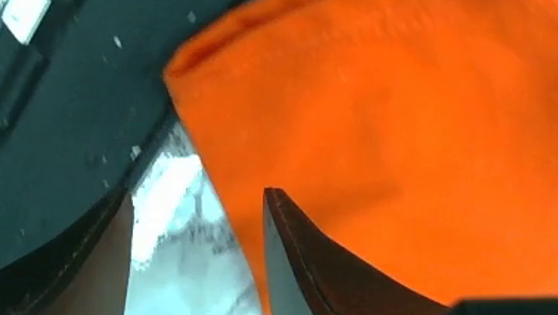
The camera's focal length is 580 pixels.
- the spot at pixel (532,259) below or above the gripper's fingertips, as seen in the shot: below
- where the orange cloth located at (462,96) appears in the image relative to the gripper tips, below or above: above
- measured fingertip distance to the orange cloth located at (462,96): 10 centimeters
